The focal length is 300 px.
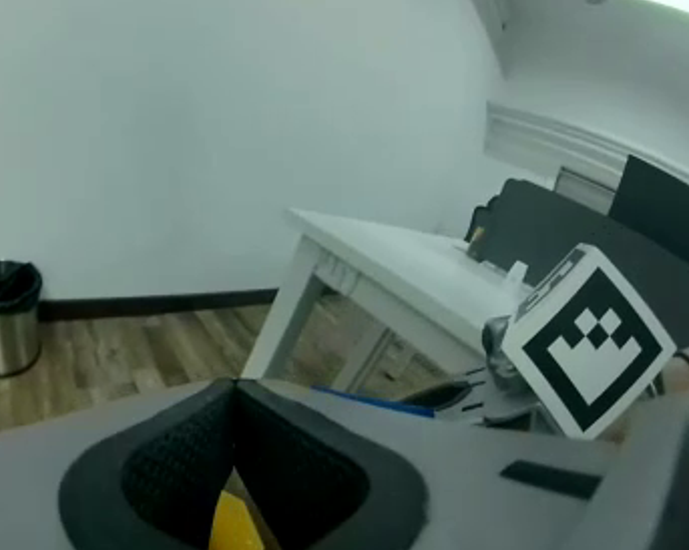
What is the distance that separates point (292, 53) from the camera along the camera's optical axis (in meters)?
1.029

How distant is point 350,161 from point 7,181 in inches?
62.03

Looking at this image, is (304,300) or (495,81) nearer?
(304,300)

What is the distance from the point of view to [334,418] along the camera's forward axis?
87mm

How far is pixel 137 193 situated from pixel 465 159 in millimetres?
3137

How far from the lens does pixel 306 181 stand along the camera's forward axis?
144.9cm

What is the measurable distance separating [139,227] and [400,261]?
0.910 meters

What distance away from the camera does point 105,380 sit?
748 millimetres

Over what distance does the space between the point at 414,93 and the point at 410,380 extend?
1.738m

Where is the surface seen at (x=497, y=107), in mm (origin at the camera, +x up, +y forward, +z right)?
(1734, 3126, 1793)

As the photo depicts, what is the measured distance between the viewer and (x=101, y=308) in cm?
90.8

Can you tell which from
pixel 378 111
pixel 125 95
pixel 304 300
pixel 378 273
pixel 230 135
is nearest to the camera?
pixel 378 273

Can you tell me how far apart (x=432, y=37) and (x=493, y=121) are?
205.7 centimetres

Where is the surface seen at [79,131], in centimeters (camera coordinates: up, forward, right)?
(41.1, 57.7, -73.6)

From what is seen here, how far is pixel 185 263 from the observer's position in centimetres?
113.6

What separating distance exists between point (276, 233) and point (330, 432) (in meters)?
1.453

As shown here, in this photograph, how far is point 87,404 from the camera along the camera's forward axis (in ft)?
2.117

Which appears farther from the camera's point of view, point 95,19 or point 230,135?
point 230,135

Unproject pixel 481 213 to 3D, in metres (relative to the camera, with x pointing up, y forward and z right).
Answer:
(0.532, 2.892, 1.291)

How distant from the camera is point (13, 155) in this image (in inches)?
17.72

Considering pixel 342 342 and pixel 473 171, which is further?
pixel 473 171

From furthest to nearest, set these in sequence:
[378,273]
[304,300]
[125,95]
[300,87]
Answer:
[300,87]
[125,95]
[304,300]
[378,273]

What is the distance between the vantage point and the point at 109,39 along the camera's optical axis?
51.2 cm
